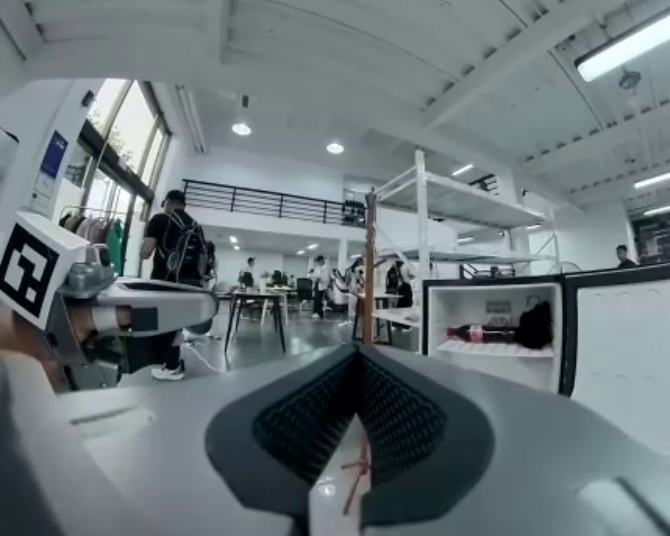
Query: What's the distance to pixel <406, 16> from the camera position?
Result: 0.95 metres
Query: Pick the farther one: pixel <548, 174> or pixel <203, 183>.
Result: pixel <203, 183>
Query: How much extra depth does pixel <573, 192> have over pixel <527, 125>?
Result: 1.29 metres
Query: Estimate the camera's range to pixel <375, 17>.
Result: 1.00 metres
Query: Give me the depth of pixel <416, 180>.
Result: 1.29 metres
